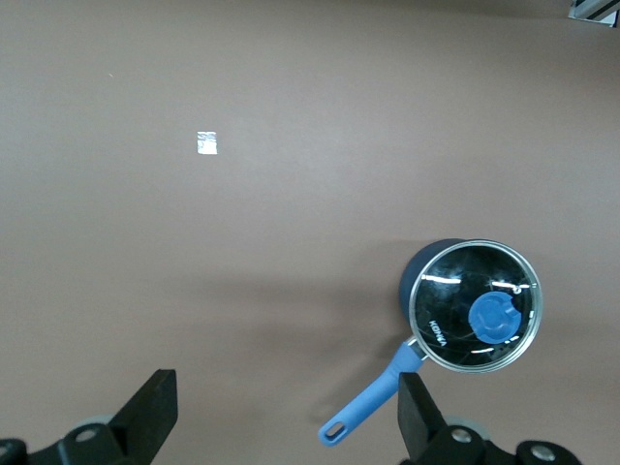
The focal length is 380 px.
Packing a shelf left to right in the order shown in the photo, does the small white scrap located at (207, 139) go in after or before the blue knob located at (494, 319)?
before
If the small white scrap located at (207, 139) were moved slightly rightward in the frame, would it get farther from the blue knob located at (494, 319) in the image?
no
